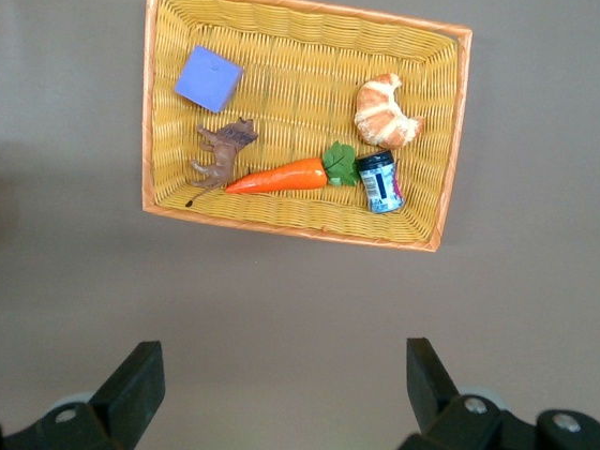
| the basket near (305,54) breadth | 39 cm. |
